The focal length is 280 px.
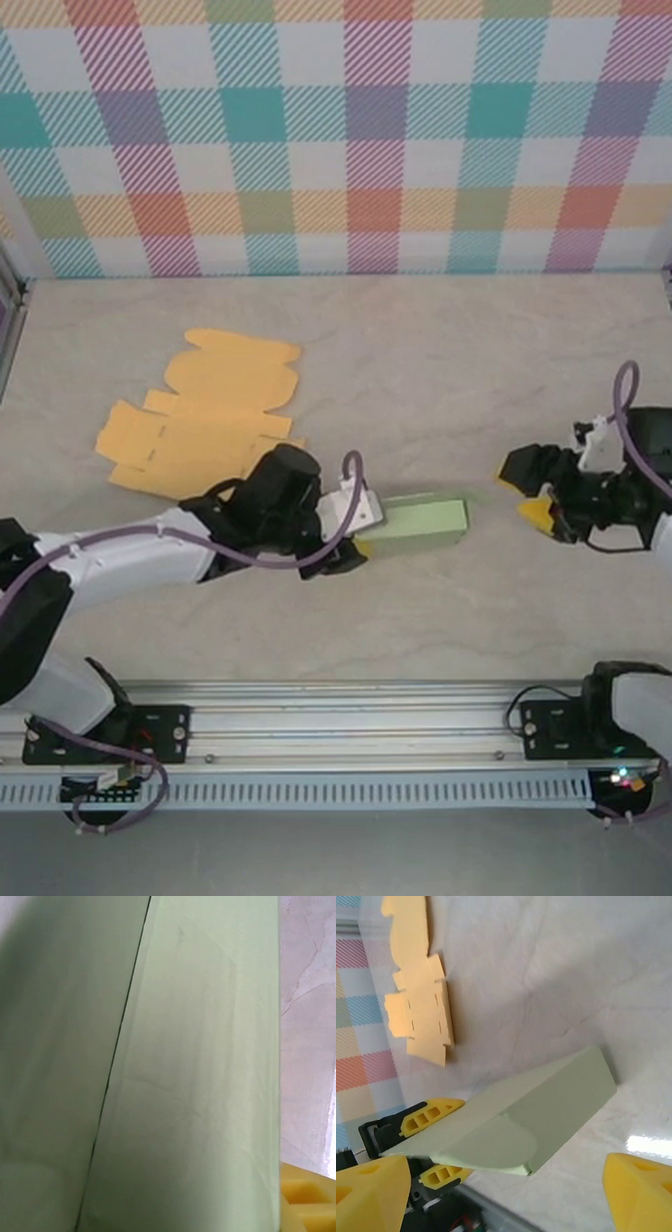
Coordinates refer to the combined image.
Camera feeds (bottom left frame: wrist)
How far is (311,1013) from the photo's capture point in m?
0.184

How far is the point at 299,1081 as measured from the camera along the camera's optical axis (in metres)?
0.169

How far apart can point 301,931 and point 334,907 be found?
0.037 metres

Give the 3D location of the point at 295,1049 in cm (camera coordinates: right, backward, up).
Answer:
(8.3, -17.6, 0.9)

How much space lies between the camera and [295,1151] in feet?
0.508

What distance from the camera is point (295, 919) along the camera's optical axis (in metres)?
0.213

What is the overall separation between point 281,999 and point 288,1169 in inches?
5.72

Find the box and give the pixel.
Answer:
(187, 1071)

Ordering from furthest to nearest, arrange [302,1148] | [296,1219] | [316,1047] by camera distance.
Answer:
1. [316,1047]
2. [302,1148]
3. [296,1219]

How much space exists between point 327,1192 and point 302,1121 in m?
0.106

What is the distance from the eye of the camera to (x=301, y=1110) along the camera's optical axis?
0.162 m

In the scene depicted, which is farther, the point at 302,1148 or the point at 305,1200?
the point at 302,1148

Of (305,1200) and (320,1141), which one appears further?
(320,1141)

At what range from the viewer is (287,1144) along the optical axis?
6.18 inches

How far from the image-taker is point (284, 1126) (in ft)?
0.527

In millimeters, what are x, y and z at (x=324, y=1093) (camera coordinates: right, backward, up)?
(96, -164, -18)

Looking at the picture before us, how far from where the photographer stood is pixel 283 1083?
169mm

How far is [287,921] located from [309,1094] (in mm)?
141
